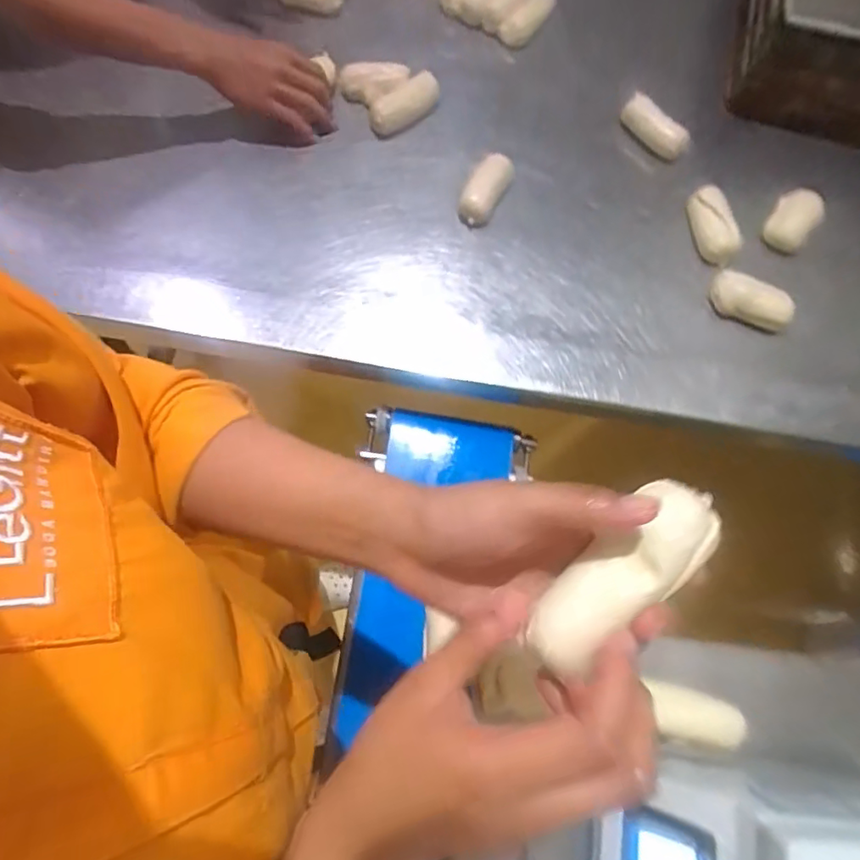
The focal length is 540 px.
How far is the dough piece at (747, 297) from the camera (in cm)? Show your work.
Edge pixels: (709, 287), (794, 316)
Real size ≈ 10.1 cm
Apparent size = √((794 - 709)² + (316 - 287)²) = 90 px
Depth = focal length × real size / apparent size = 540 × 10.1 / 90 = 60.6 cm
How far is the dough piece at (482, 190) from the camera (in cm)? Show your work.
Edge pixels: (504, 155), (464, 224)
Real size ≈ 9.7 cm
Apparent size = √((504 - 464)² + (224 - 155)²) = 80 px
Depth = focal length × real size / apparent size = 540 × 9.7 / 80 = 65.5 cm
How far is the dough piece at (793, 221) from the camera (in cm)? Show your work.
Edge pixels: (813, 190), (776, 251)
Real size ≈ 8.6 cm
Apparent size = √((813 - 776)² + (251 - 190)²) = 71 px
Depth = focal length × real size / apparent size = 540 × 8.6 / 71 = 65.4 cm
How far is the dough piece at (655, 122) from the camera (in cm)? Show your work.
Edge pixels: (625, 103), (683, 153)
Real size ≈ 9.4 cm
Apparent size = √((683 - 625)² + (153 - 103)²) = 77 px
Depth = focal length × real size / apparent size = 540 × 9.4 / 77 = 65.9 cm
